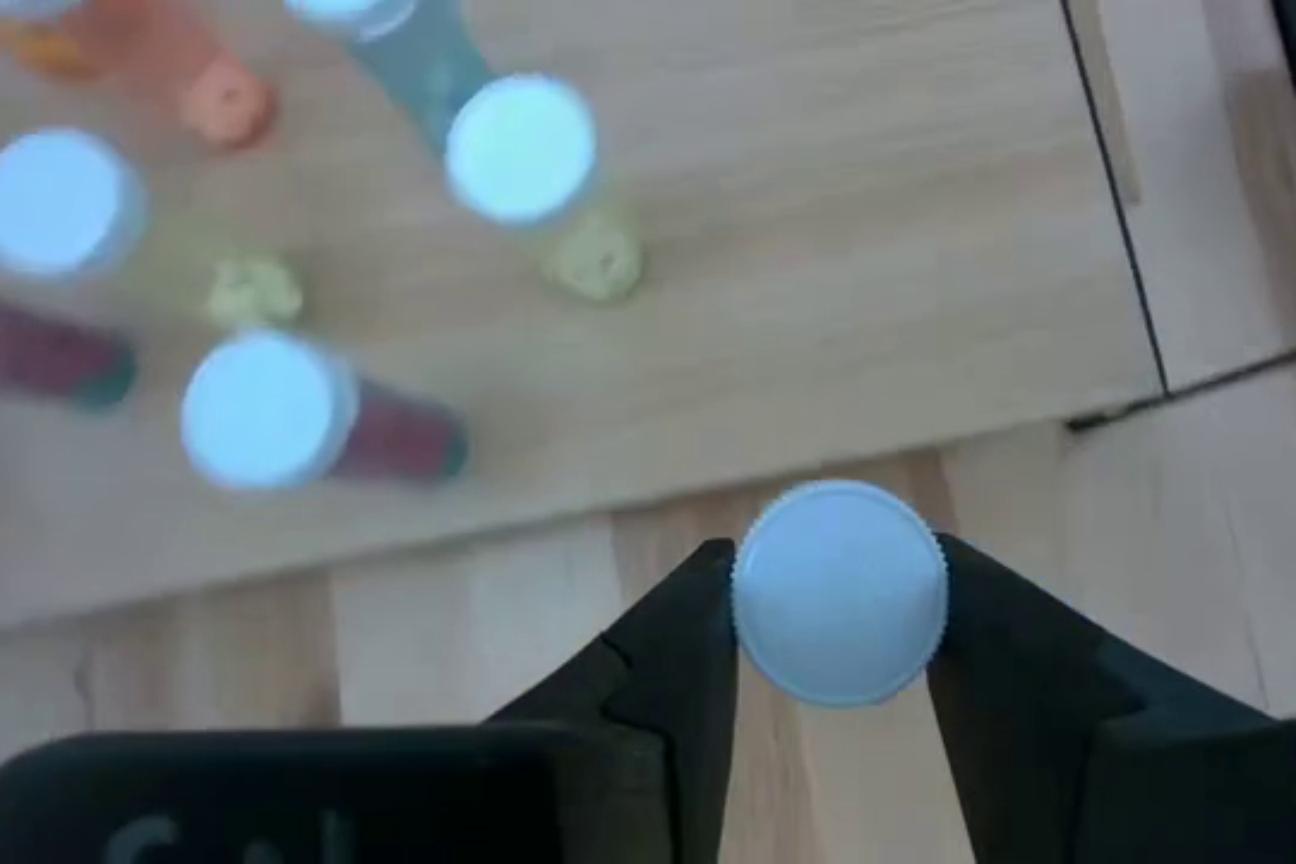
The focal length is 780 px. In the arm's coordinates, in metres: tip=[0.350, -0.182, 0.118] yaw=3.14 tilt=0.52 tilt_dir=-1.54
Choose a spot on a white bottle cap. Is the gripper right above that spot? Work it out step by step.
White bottle cap: pixel (843, 562)
Spot straight below the gripper: (822, 575)
Error right in the image ≈ 0.001 m
Error up in the image ≈ 0.002 m
Image right, in the arm's axes = (cos(yaw), sin(yaw)) = (cos(3.14), sin(3.14)) = (-1.000, 0.002)
Image up, in the arm's axes = (-sin(yaw), cos(yaw)) = (-0.002, -1.000)
Move = error right · image right + error up · image up = 0.001 · (-1.000, 0.002) + 0.002 · (-0.002, -1.000) = (-0.001, -0.002) m
Goal = tip + move = (0.350, -0.182) + (-0.001, -0.002) = (0.349, -0.184) m
Length of the move = √((-0.001)² + (-0.002)²) = 0.002 m
Lined up (within 0.02 m)? 0.002 < 0.02, so yes
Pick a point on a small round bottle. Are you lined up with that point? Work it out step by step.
Small round bottle: pixel (522, 157)
Spot straight below the gripper: (822, 575)
Error right in the image ≈ -0.050 m
Error up in the image ≈ 0.071 m
Image right, in the arm's axes = (cos(yaw), sin(yaw)) = (cos(3.14), sin(3.14)) = (-1.000, 0.002)
Image up, in the arm's axes = (-sin(yaw), cos(yaw)) = (-0.002, -1.000)
Move = error right · image right + error up · image up = -0.050 · (-1.000, 0.002) + 0.071 · (-0.002, -1.000) = (0.050, -0.071) m
Goal = tip + move = (0.350, -0.182) + (0.050, -0.071) = (0.400, -0.253) m
Length of the move = √(0.050² + (-0.071)²) = 0.087 m
Lined up (within 0.02 m)? 0.087 ≥ 0.02, so no
